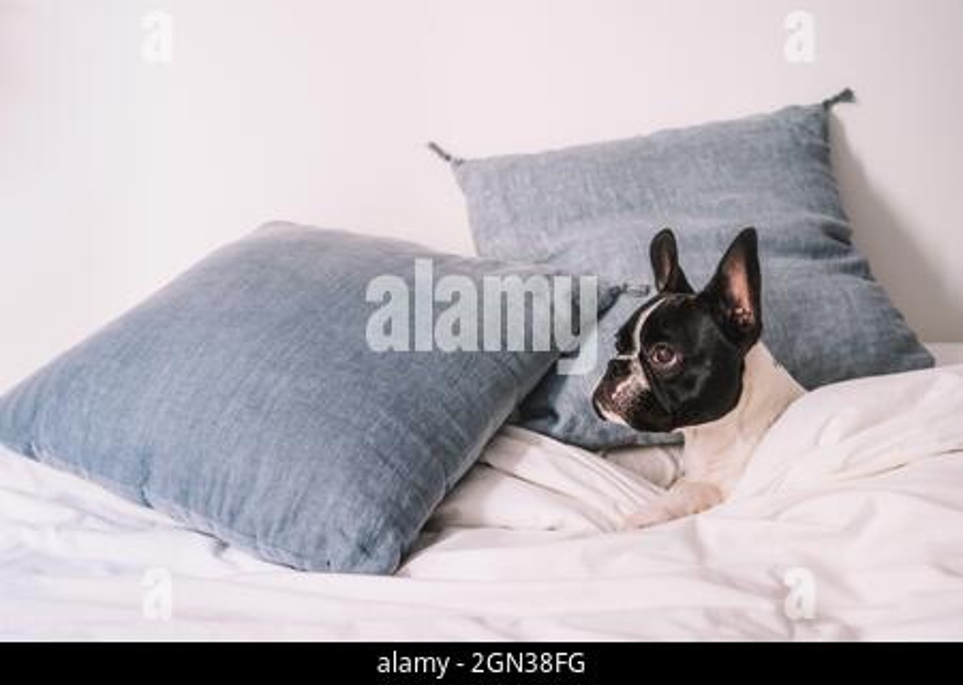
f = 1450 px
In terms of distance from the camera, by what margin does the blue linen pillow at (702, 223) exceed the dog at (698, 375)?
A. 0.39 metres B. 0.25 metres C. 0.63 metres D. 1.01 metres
B.
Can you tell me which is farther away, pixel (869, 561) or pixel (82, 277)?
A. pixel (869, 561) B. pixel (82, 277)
B.
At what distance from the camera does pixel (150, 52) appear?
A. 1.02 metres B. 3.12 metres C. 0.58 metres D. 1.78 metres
D.
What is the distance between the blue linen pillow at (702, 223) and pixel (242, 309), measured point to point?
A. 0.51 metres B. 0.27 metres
A.
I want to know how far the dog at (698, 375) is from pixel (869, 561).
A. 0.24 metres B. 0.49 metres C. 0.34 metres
A.
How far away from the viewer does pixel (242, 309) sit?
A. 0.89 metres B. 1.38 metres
B.
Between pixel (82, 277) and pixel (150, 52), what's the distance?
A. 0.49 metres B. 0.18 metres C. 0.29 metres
C.
